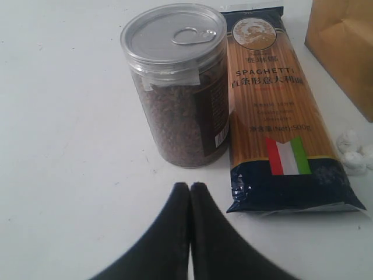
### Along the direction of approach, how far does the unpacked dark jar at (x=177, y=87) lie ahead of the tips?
9 cm

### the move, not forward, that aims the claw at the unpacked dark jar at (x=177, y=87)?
Left by 1 cm, up by 3 cm

